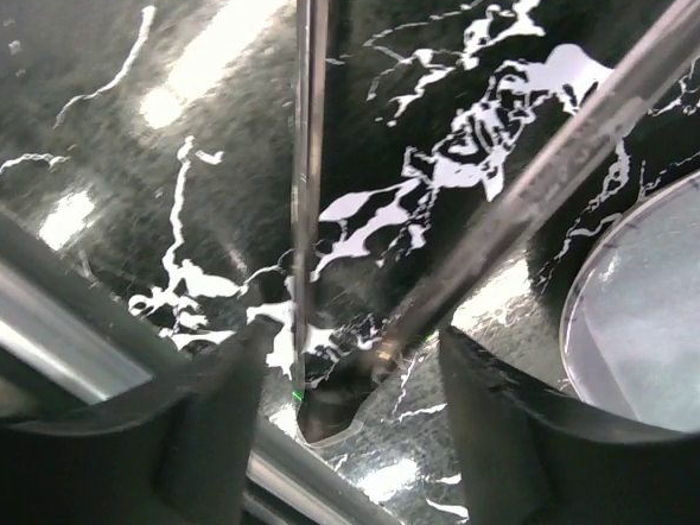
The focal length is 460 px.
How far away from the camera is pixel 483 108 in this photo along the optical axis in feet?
0.39

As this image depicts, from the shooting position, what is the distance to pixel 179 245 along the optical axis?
0.474ft

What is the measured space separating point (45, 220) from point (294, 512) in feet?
0.55

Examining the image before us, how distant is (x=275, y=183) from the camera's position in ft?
0.43

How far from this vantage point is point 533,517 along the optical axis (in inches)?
2.66

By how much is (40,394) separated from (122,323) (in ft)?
0.17

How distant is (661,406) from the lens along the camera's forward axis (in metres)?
0.16

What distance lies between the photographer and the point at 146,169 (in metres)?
0.13

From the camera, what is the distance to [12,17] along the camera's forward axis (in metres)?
0.12

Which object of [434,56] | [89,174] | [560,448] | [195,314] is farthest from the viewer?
[195,314]

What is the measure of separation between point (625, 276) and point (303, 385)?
0.11 meters

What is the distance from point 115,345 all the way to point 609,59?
0.18 metres

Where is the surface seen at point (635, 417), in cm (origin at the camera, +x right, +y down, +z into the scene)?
(10.2, 5.5, 16.0)

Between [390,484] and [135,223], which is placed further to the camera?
[390,484]

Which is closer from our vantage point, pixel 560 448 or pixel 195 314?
pixel 560 448

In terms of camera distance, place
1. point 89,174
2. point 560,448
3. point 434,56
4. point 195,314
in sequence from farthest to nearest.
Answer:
point 195,314 → point 89,174 → point 434,56 → point 560,448

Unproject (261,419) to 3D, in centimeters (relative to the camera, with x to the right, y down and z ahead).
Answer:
(-3.5, 6.3, 18.3)

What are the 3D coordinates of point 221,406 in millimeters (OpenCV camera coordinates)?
(-26, 29, 94)

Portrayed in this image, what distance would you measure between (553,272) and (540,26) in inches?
2.69

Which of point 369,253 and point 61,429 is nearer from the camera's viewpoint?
point 61,429

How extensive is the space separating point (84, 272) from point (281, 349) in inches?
2.74

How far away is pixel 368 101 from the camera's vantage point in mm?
119

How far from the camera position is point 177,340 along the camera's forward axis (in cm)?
16.5
